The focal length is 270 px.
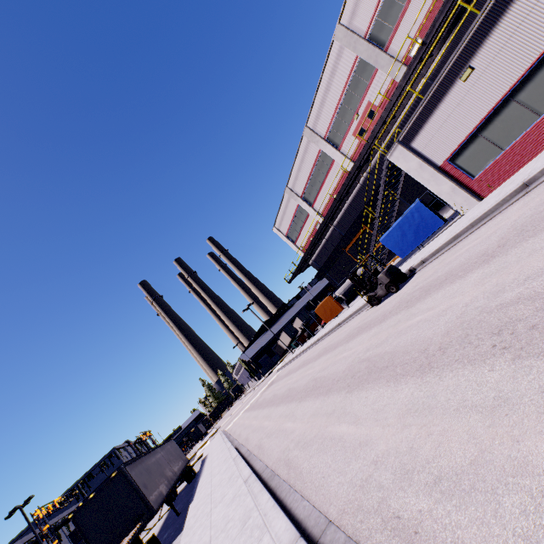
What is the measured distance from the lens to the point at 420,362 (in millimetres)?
5496

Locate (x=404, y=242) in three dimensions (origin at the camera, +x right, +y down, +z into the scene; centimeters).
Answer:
(828, -184, 1703)

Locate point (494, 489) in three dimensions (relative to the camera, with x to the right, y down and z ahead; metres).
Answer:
(1.97, 1.93, 2.42)

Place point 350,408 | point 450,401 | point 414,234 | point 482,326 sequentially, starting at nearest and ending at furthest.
point 450,401
point 482,326
point 350,408
point 414,234

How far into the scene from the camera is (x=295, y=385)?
1669cm

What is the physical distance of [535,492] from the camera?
2141 millimetres

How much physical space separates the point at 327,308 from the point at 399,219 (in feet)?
42.5

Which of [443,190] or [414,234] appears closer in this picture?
[443,190]

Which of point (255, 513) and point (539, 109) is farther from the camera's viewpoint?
point (539, 109)

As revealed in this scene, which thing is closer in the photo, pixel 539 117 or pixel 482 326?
pixel 482 326

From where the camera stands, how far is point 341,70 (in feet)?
70.6

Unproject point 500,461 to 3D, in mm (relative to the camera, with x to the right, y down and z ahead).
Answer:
(2157, 1787, 2570)

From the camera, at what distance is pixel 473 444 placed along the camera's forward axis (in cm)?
296

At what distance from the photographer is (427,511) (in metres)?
2.78

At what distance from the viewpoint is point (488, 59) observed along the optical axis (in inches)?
400

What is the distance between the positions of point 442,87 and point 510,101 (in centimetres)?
255

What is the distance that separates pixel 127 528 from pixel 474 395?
16.4 meters

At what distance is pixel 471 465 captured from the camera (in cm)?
278

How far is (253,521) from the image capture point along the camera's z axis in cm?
530

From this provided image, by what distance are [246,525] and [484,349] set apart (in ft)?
18.1

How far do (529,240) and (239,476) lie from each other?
10458 millimetres

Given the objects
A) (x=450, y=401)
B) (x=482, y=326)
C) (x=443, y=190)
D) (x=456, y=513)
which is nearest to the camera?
(x=456, y=513)

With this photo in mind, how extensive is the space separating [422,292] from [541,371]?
23.0 ft
